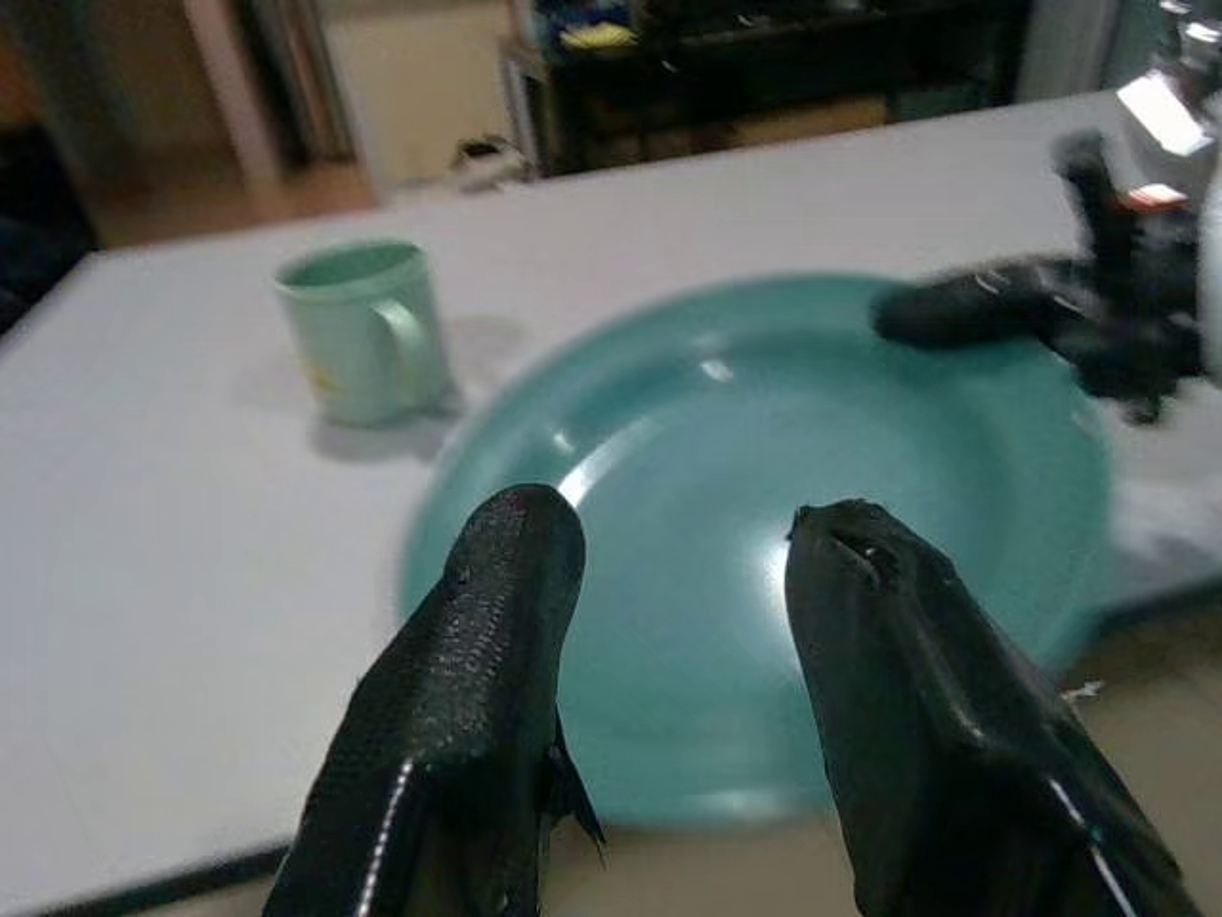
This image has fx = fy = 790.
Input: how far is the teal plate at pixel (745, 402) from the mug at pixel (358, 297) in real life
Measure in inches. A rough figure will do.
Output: I get 8 inches.
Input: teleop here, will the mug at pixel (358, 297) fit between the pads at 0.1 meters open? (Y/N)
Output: Y
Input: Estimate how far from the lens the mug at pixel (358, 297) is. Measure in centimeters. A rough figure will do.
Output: Around 39 centimeters.
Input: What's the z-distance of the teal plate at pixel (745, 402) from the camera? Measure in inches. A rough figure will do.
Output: It's about 12 inches away.
